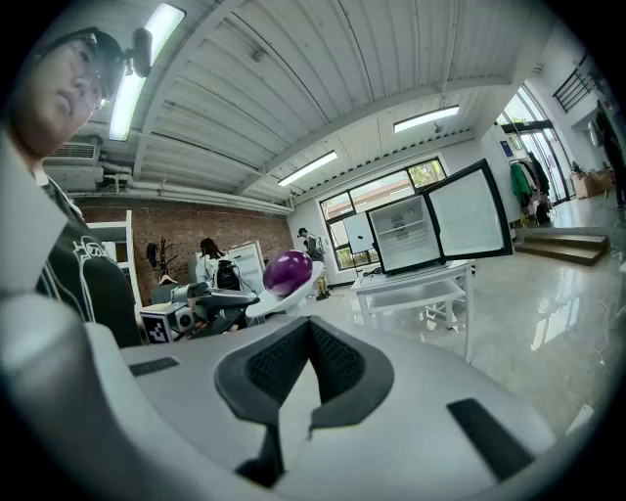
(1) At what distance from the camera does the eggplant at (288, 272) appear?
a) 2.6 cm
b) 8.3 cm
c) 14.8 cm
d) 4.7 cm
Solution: c) 14.8 cm
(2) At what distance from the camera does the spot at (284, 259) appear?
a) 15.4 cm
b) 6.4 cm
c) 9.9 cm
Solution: a) 15.4 cm
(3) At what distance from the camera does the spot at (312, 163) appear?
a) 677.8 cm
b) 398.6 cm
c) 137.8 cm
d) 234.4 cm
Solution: d) 234.4 cm
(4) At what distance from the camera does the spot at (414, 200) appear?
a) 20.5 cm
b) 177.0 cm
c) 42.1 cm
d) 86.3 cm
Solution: d) 86.3 cm
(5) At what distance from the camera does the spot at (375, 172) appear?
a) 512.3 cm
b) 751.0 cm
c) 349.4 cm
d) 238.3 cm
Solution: c) 349.4 cm
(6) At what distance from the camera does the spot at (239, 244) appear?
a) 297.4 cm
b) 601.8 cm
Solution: a) 297.4 cm
